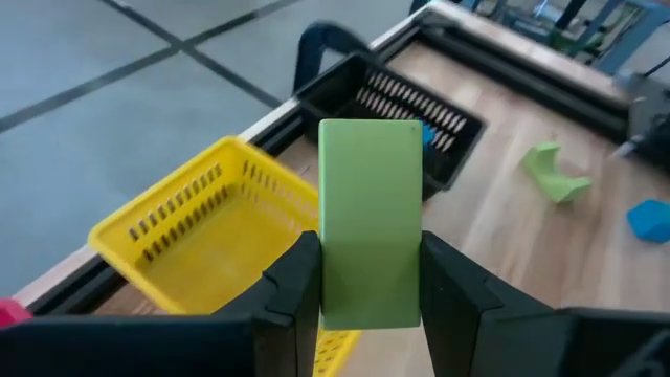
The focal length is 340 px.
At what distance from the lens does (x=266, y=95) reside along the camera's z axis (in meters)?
1.642

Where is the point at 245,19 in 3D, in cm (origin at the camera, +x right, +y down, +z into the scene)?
(-55.7, -104.0, 203.4)

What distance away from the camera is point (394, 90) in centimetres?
35.8

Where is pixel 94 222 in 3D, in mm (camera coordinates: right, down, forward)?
(-797, 101, 1102)

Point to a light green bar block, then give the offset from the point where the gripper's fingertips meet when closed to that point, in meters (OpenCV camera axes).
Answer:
[369, 214], offset (-0.001, -0.012, -0.008)

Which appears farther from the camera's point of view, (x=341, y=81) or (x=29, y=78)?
(x=29, y=78)

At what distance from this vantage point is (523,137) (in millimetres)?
409

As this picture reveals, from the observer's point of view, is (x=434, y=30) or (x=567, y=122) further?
(x=434, y=30)

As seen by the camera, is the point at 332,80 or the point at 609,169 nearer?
the point at 332,80

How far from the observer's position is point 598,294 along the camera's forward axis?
0.291 m

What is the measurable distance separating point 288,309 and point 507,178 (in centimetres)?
35.3

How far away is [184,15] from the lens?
6.439ft

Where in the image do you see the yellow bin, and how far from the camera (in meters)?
[200,230], 0.256 meters

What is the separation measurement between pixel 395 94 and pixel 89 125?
144.6 cm

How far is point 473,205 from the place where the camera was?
328 mm

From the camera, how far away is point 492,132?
40.3cm

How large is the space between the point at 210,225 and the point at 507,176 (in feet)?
0.983

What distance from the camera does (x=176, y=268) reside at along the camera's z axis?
0.773ft

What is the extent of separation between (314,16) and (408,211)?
239.5 centimetres
